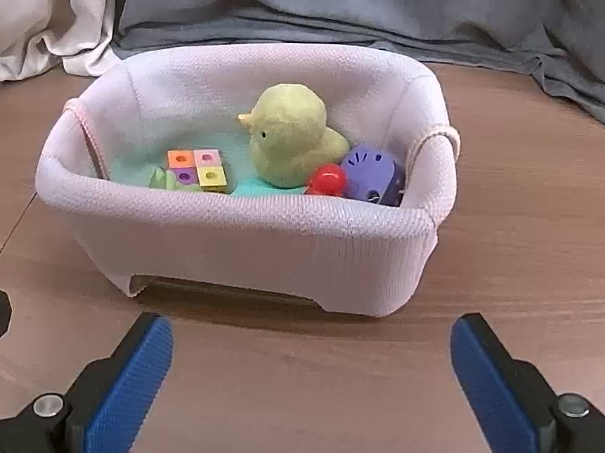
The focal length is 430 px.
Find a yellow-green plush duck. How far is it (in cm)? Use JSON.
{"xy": [293, 135], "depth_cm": 25.0}
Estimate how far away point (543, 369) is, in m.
0.232
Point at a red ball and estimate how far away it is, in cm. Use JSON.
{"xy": [328, 182], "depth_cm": 24.9}
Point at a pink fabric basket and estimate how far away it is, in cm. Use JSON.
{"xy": [254, 247], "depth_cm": 20.5}
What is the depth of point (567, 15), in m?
0.409
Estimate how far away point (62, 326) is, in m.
0.260
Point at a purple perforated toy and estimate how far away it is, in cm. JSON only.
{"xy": [375, 175], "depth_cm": 25.7}
